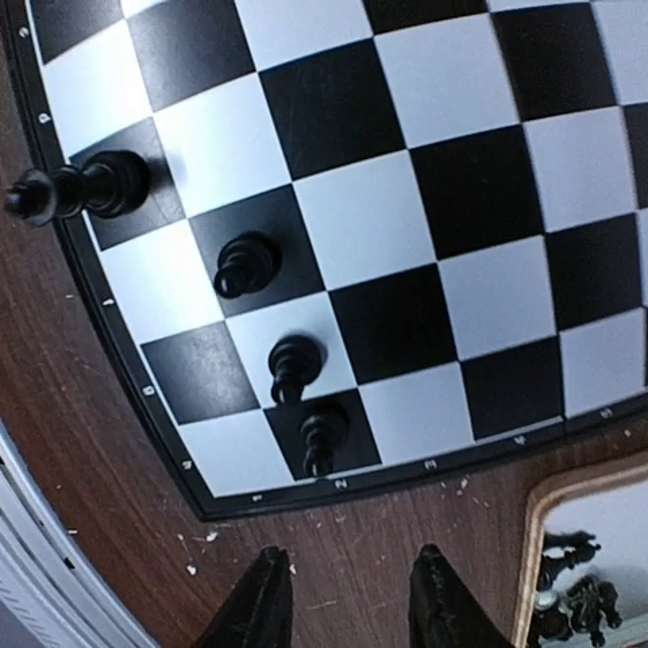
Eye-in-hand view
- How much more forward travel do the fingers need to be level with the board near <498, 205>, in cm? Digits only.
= 5.7
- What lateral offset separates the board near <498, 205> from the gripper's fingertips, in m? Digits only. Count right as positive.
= 0.041
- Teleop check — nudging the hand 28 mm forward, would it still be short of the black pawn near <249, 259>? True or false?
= true
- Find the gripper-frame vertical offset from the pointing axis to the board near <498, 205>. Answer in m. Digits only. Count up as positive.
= 0.069
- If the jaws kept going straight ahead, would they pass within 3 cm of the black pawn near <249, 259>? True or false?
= false
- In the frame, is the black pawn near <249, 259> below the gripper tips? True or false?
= false
